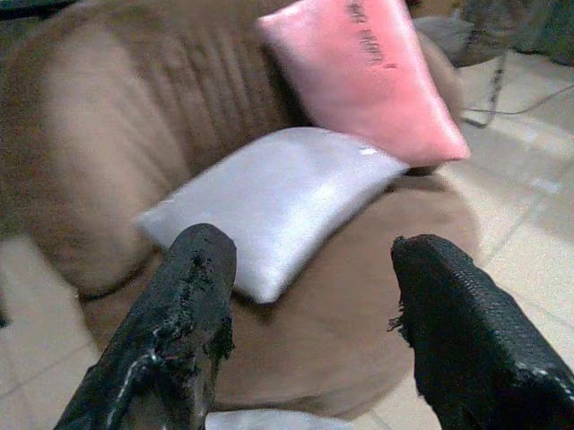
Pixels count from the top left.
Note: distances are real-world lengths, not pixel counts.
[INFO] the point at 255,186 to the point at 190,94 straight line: 30.3 cm.
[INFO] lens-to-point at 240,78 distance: 76.6 cm.
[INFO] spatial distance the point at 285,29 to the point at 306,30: 4.7 cm.
